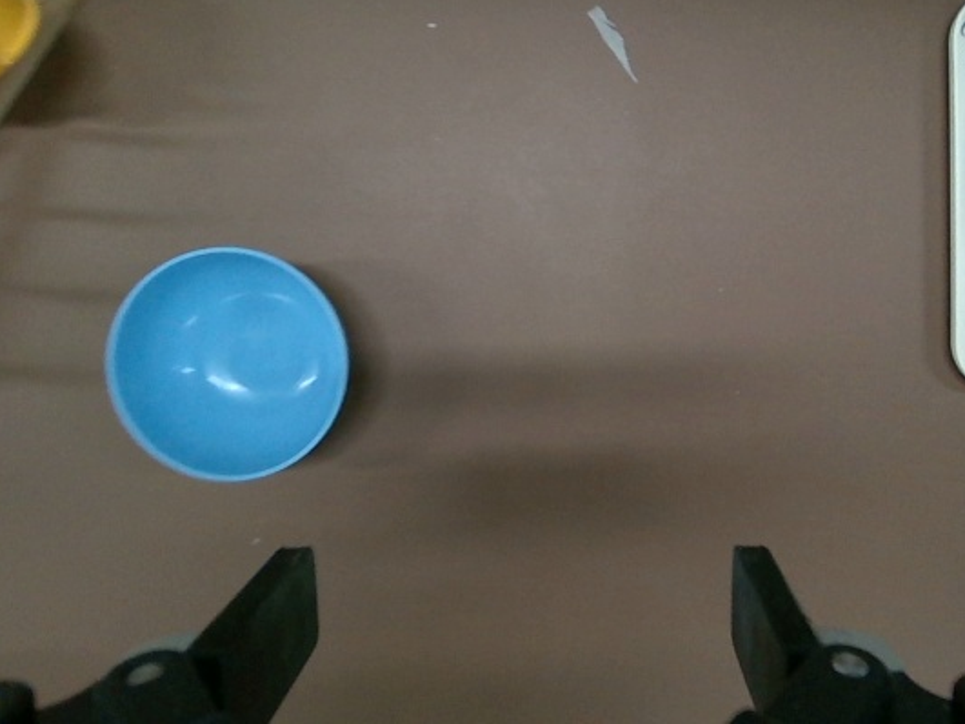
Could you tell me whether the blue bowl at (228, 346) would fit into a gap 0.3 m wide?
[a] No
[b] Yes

[b]

